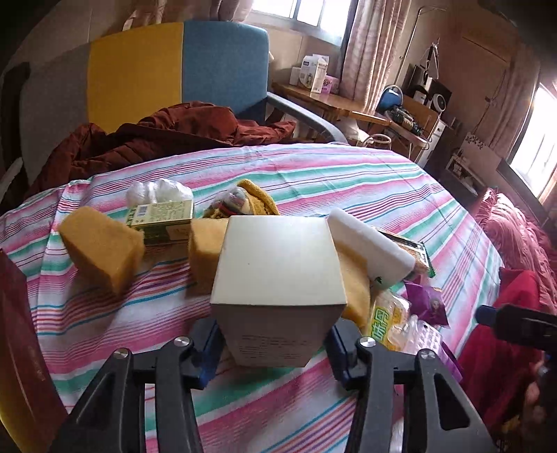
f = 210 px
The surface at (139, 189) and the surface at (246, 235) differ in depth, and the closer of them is the surface at (246, 235).
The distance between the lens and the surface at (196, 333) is 84 mm.
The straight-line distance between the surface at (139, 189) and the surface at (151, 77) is 689 mm.
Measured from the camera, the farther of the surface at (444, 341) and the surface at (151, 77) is the surface at (151, 77).
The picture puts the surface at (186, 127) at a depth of 384 mm.
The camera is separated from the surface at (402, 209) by 341 mm.
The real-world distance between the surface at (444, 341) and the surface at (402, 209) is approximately 247 mm.
